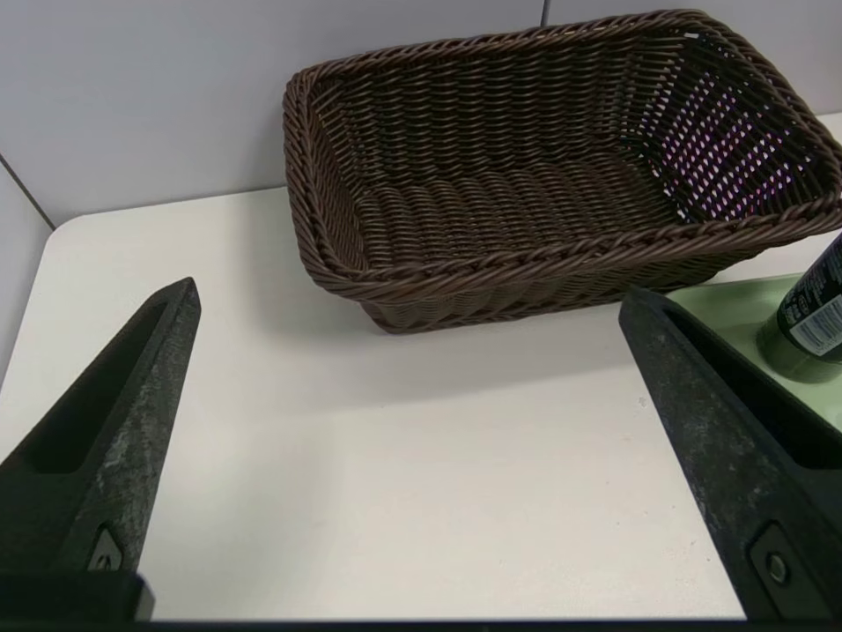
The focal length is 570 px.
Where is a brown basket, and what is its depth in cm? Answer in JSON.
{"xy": [535, 167], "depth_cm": 44.2}
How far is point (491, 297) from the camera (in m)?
0.34
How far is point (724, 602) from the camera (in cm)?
27.3
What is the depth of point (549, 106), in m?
0.41
